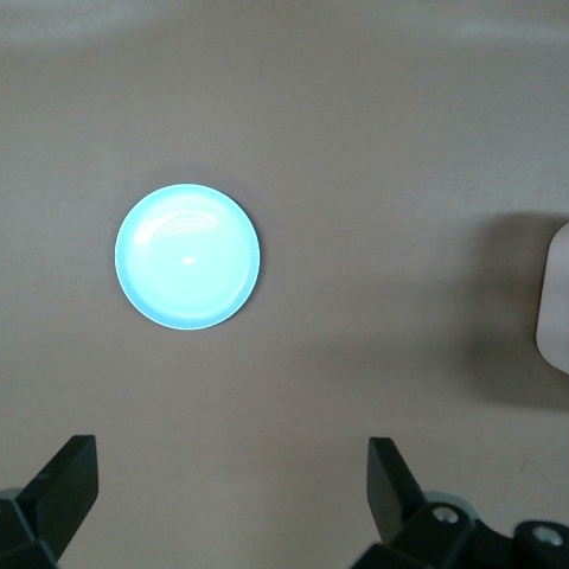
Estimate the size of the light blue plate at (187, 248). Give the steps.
Actual size ≈ 18.5 cm
Edge pixels: (187, 184), (187, 328)
Apparent size = 328 − 184 = 144 px
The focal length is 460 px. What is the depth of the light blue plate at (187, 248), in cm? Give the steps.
Distance = focal length × actual size / apparent size = 460 × 18.5 / 144 = 59.1 cm
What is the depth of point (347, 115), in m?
0.581
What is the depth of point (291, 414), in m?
0.618
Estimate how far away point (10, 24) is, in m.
0.584
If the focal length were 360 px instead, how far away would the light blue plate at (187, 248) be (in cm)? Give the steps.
Distance = focal length × actual size / apparent size = 360 × 18.5 / 144 = 46.2 cm
